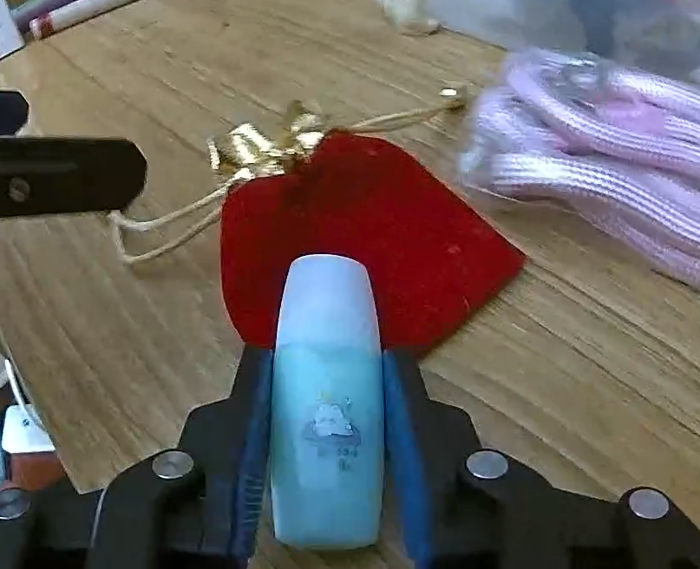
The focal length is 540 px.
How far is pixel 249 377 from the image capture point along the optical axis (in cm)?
10.5

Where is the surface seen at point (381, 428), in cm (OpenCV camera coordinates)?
(0.7, 3.0, 11.0)

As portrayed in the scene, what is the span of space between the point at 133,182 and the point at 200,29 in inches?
7.23

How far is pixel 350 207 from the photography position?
159 millimetres

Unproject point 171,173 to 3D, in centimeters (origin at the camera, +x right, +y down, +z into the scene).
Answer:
(-6.7, -4.1, 19.1)

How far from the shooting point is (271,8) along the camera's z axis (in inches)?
10.79

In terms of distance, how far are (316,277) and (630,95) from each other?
130 mm

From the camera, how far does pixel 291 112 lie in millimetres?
206

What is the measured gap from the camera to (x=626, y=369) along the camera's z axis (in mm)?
128

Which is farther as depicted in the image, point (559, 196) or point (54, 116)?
point (54, 116)

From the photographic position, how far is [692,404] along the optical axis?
0.390 ft

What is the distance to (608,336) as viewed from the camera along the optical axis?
0.441ft

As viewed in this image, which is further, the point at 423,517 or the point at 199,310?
the point at 199,310

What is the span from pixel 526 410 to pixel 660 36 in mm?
149

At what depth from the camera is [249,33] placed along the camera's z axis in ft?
0.839

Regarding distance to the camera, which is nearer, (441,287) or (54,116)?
(441,287)

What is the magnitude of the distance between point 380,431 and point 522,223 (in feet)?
0.282

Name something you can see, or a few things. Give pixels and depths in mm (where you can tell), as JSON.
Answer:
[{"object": "light blue bottle", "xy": [328, 418], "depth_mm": 106}, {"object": "pink rope", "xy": [651, 168]}, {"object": "red pouch", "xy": [366, 219], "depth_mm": 157}]
